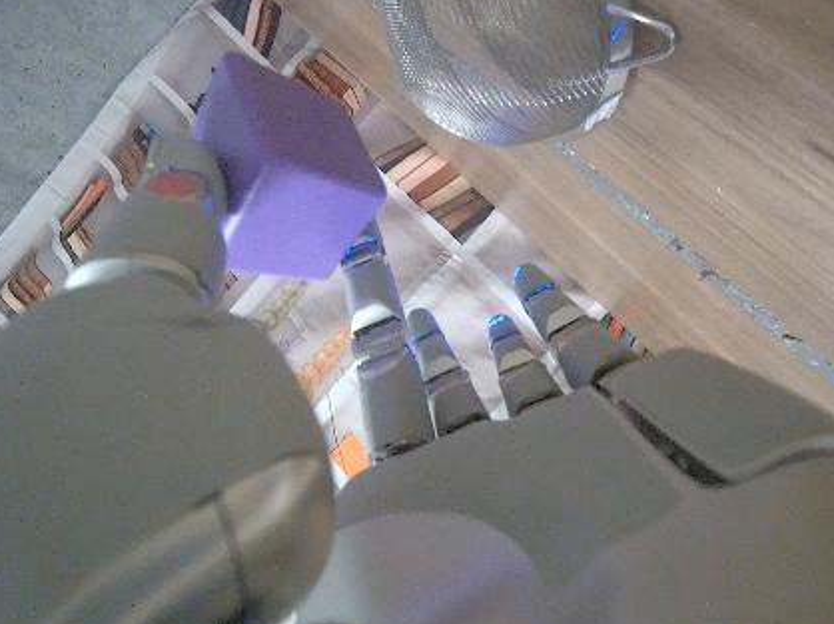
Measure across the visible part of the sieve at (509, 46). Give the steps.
True size ≈ 12.2 cm
Edges: (390, 46), (673, 46)
Apparent size = 673 − 390 = 283 px
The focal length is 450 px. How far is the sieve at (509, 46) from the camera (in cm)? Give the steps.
Distance = focal length × true size ÷ apparent size = 450 × 12.2 ÷ 283 = 19.4 cm
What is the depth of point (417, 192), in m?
0.630
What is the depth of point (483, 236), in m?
0.599
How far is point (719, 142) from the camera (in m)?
0.198
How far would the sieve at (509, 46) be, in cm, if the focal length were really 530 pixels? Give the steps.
Distance = focal length × true size ÷ apparent size = 530 × 12.2 ÷ 283 = 22.8 cm
